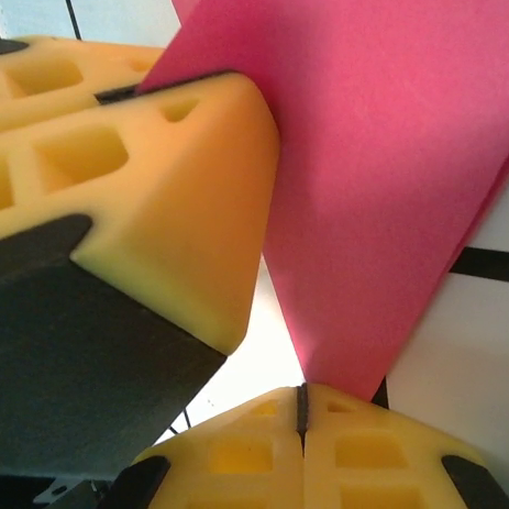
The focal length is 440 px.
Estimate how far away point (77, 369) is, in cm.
5.1
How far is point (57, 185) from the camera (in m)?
0.051
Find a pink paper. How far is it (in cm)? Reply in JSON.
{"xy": [402, 88], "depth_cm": 5.4}
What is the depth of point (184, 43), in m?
0.062
